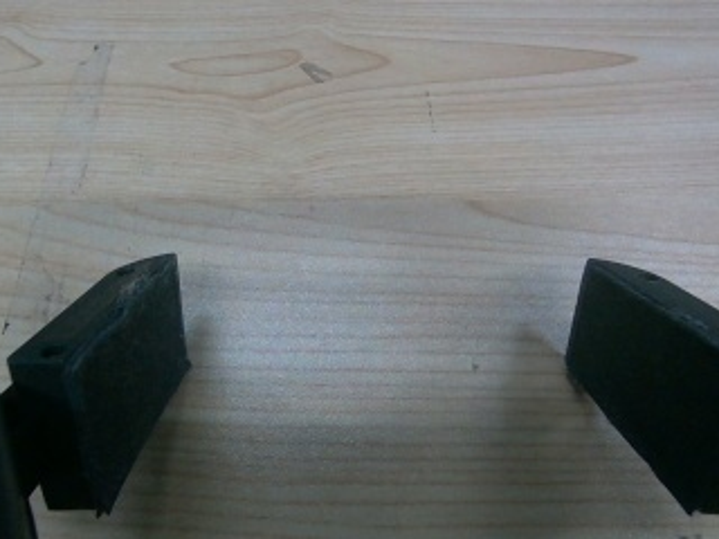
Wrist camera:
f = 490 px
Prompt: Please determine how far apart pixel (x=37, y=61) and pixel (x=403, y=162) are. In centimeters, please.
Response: Roughly 11.4 cm

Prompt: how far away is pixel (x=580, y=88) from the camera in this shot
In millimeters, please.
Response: Roughly 137 mm

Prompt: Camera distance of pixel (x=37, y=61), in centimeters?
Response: Roughly 13.8 cm

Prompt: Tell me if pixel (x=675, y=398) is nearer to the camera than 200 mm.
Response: Yes

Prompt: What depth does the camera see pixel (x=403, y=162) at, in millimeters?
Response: Roughly 123 mm

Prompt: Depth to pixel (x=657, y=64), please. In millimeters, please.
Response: Roughly 143 mm

